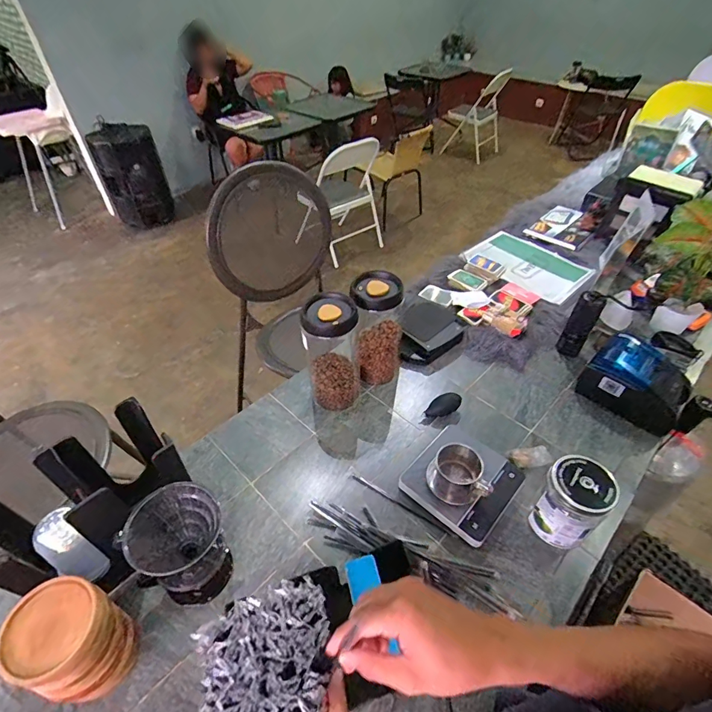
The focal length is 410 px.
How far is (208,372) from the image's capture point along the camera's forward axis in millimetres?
2421

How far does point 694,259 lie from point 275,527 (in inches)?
39.24

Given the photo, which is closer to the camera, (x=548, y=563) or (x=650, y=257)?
(x=548, y=563)

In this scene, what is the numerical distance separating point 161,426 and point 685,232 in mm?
2200

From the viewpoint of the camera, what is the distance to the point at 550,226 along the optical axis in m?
1.375

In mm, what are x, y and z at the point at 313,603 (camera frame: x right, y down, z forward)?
(-42, 244, 407)

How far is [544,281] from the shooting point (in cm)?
115.4

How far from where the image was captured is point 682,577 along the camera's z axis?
5.252 ft

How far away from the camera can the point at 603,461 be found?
0.776m

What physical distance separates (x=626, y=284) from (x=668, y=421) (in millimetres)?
517

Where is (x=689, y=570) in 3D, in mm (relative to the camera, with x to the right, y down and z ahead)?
(1302, 836, 1608)

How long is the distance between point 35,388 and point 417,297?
2.277 metres

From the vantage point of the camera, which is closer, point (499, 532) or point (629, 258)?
point (499, 532)

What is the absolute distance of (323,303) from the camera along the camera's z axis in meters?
0.724

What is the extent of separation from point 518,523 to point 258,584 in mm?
425

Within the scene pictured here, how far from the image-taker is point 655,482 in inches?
58.48

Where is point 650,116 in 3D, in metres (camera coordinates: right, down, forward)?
(1.104, -0.899, 1.546)

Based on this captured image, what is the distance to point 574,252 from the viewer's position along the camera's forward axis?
1.252m

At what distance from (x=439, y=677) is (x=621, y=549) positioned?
1694 mm

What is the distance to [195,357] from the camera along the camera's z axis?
7.940ft

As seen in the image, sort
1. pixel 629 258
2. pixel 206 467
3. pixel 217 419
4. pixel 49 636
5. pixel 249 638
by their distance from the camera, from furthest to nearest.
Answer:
pixel 217 419, pixel 629 258, pixel 206 467, pixel 49 636, pixel 249 638

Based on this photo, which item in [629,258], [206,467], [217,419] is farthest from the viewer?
[217,419]

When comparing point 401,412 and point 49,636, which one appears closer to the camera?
point 49,636
